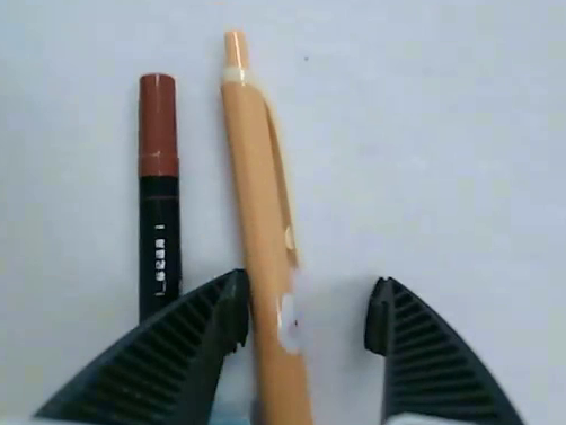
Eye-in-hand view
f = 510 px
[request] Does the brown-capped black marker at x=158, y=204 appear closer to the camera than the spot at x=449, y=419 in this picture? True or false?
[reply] False
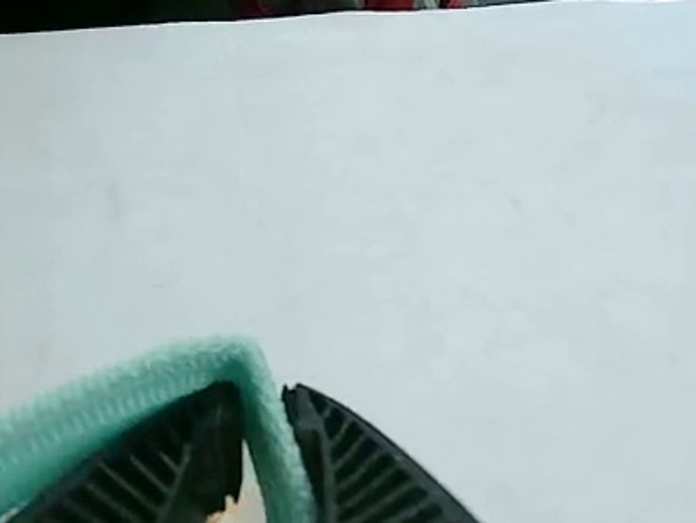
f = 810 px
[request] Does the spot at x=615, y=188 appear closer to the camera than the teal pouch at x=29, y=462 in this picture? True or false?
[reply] False
